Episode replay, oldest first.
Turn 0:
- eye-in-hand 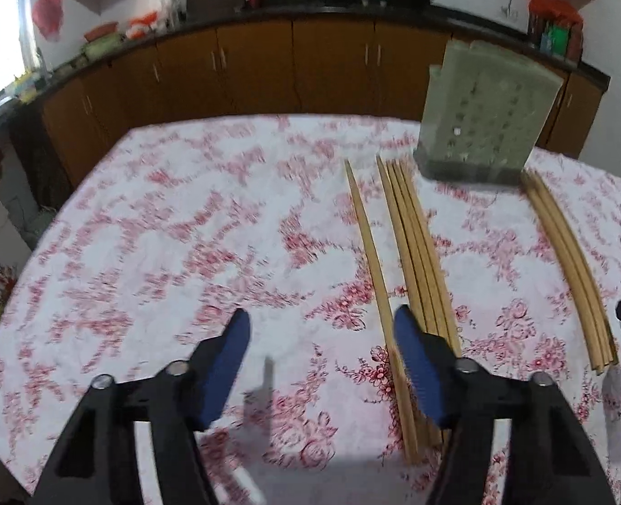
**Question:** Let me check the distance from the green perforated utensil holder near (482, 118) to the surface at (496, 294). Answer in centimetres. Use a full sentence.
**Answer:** In the real scene, the green perforated utensil holder near (482, 118) and the surface at (496, 294) are separated by 16 cm, point to point.

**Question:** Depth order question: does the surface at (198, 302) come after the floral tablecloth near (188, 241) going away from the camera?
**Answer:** no

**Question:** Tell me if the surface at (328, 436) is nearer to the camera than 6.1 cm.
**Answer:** no

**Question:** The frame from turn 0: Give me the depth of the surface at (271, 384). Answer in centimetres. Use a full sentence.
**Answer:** The surface at (271, 384) has a depth from the camera of 15 cm.

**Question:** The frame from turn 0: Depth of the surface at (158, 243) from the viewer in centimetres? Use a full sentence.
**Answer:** The surface at (158, 243) appears at a camera distance of 21 cm.

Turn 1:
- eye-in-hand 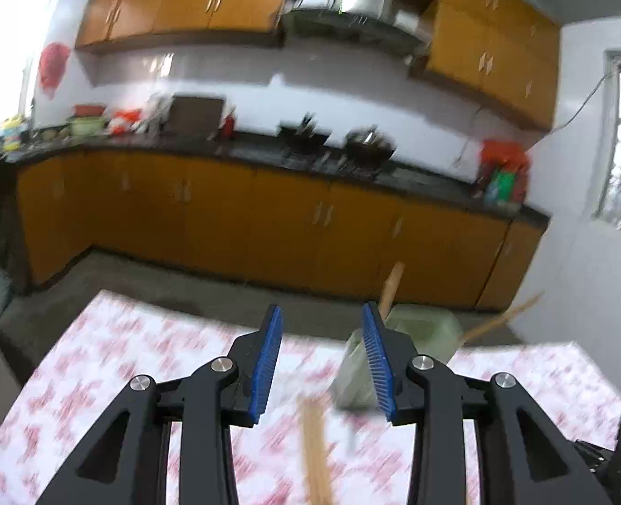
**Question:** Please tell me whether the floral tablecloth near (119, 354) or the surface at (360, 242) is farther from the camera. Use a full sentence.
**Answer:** Given the floral tablecloth near (119, 354) and the surface at (360, 242), the farther one from the lens is the surface at (360, 242).

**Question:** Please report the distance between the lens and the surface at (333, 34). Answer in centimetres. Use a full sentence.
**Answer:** Seen from the camera, the surface at (333, 34) lies at a depth of 134 cm.

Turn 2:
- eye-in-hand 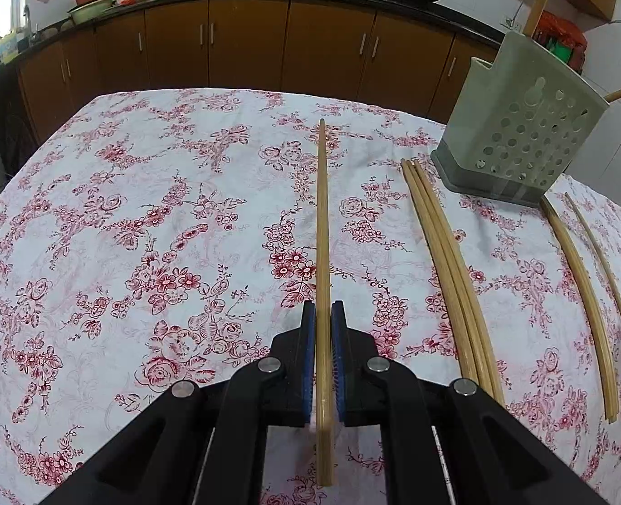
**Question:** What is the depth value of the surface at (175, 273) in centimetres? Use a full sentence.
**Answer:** The surface at (175, 273) appears at a camera distance of 13 cm.

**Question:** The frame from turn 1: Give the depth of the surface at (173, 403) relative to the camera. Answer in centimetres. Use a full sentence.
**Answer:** The range from the camera to the surface at (173, 403) is 7 cm.

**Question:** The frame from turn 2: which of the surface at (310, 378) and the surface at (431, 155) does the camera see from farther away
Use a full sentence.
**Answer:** Between the surface at (310, 378) and the surface at (431, 155), the object deeper in the scene is the surface at (431, 155).

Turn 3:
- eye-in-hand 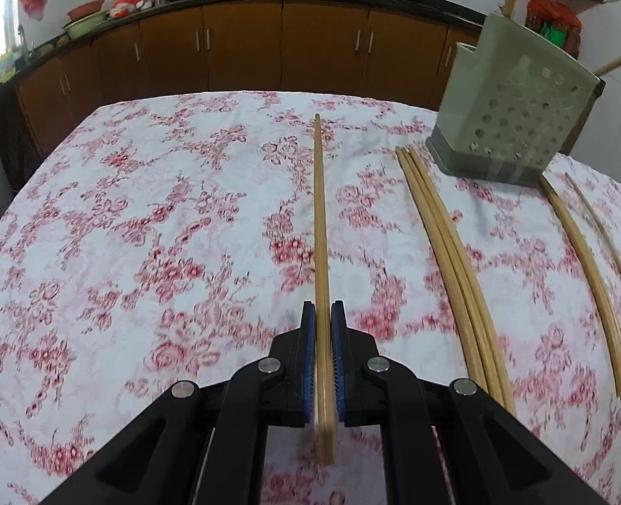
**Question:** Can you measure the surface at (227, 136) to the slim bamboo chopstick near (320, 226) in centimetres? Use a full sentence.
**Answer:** The Euclidean distance from the surface at (227, 136) to the slim bamboo chopstick near (320, 226) measures 13 cm.

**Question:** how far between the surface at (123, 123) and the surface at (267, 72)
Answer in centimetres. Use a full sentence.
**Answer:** Measured in 3D, the distance from the surface at (123, 123) to the surface at (267, 72) is 112 cm.

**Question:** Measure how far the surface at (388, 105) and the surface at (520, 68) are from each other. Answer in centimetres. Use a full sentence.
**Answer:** The straight-line distance between the surface at (388, 105) and the surface at (520, 68) is 17 cm.

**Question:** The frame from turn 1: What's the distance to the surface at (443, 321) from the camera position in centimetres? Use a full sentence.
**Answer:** In camera coordinates, the surface at (443, 321) has a depth of 33 cm.

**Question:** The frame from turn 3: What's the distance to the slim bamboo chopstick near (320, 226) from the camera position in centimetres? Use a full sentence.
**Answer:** The distance from the camera to the slim bamboo chopstick near (320, 226) is 16 cm.

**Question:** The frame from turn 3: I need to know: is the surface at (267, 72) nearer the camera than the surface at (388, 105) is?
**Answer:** no

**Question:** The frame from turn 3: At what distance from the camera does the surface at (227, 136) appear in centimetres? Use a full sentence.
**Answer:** The estimated depth of the surface at (227, 136) from the camera is 22 cm.

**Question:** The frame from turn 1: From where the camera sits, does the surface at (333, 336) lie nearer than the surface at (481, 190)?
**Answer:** yes

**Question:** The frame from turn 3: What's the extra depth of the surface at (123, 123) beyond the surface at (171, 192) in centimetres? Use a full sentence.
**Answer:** The front-to-back separation from the surface at (171, 192) back to the surface at (123, 123) is 7 cm.

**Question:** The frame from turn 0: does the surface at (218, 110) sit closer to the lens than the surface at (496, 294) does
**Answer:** no

